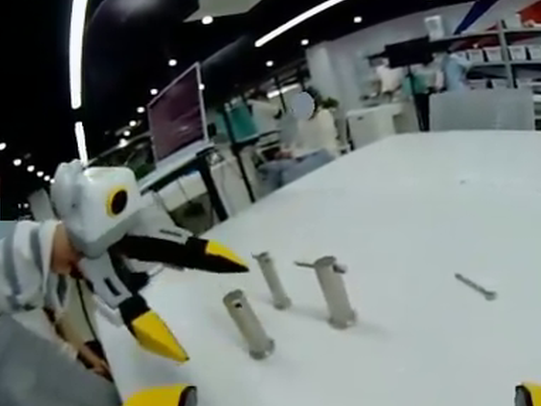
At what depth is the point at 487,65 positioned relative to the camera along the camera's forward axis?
3687 mm

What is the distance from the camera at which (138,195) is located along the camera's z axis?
0.889ft

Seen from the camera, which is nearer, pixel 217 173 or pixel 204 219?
pixel 217 173

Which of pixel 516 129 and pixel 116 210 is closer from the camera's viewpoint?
pixel 116 210

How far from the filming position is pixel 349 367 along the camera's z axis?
19.9 cm

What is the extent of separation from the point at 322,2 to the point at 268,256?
4.882m

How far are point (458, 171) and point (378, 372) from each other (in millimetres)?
496

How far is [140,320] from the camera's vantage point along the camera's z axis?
0.198m

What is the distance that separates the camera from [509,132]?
75.5 centimetres

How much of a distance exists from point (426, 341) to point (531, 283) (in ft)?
0.395

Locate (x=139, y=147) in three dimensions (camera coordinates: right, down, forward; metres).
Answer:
(-2.567, -1.131, 5.385)

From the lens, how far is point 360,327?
235 mm

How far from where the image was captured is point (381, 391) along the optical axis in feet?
0.543

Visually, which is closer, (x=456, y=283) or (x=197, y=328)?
(x=456, y=283)

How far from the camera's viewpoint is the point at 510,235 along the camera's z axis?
0.870 feet

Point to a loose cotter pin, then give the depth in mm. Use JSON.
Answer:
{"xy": [475, 286], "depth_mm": 220}

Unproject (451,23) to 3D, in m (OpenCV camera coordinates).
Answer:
(2.858, -3.441, 3.980)

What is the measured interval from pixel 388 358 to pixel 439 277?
0.361ft
